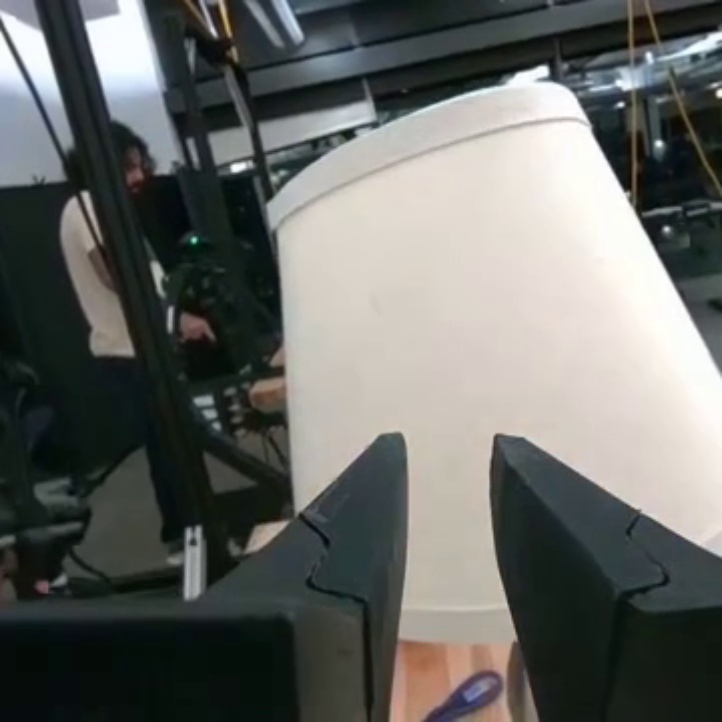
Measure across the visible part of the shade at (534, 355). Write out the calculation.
Physical size ≈ 20.0 cm
Edges: (293, 484), (671, 282)
Apparent size = √((671 - 293)² + (484 - 282)²) = 429 px
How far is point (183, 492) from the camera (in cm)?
79.7
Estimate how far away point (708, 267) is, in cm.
523.7
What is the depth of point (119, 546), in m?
2.957
